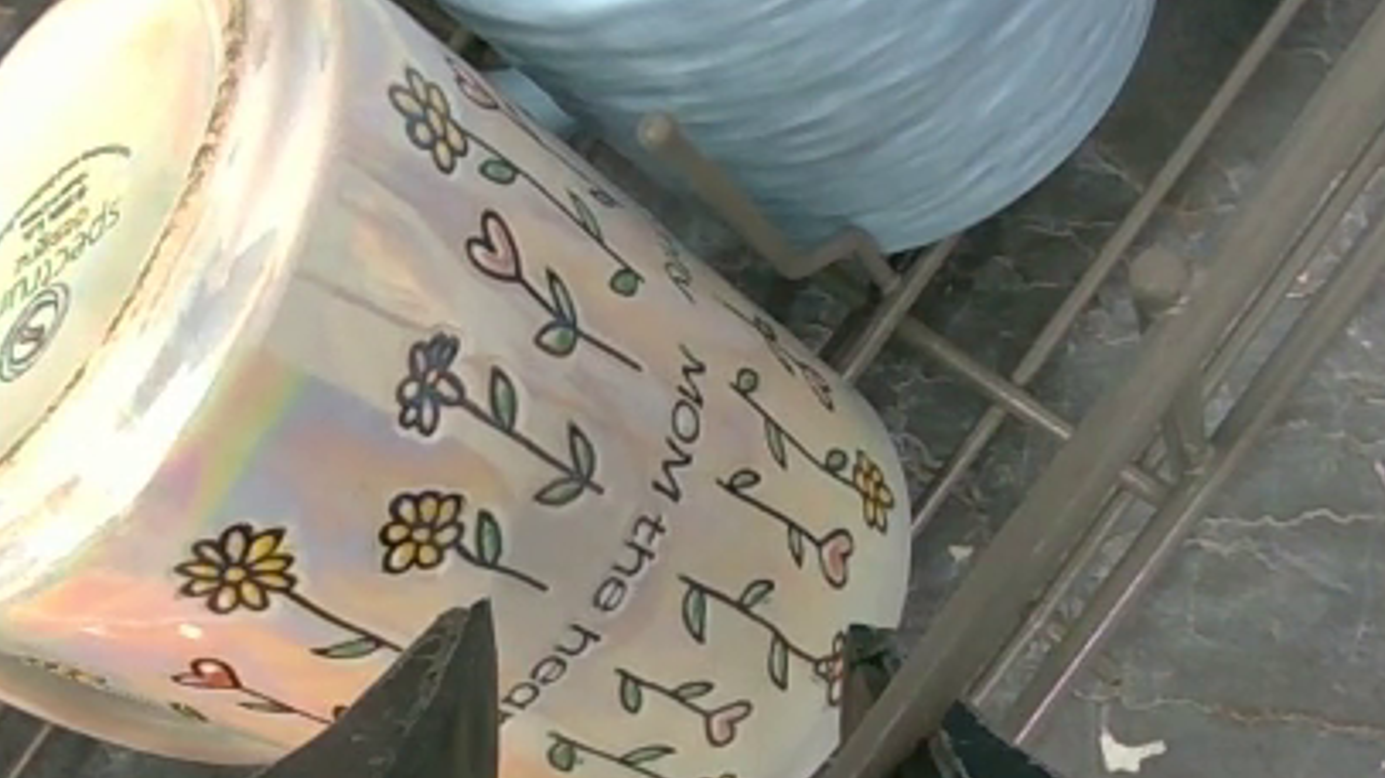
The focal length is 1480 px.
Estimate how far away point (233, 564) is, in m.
0.151
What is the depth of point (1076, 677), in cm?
26.8
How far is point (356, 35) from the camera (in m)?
0.152
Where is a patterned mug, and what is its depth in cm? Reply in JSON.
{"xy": [295, 377], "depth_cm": 14.5}
